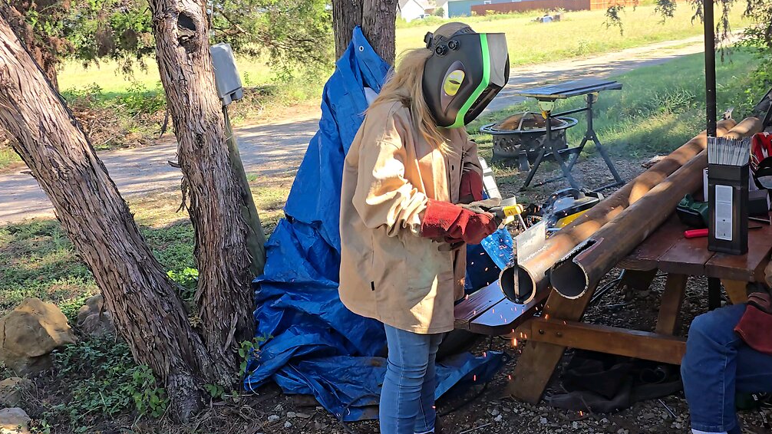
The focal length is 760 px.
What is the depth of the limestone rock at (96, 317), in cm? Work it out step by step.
Opposite edges: (98, 293), (98, 336)
True span ≈ 27.2 cm
Span in the image = 336 - 293 = 43 px
Distance from the camera = focal length · true span / span in the image = 760 · 27.2 / 43 = 480.7 cm
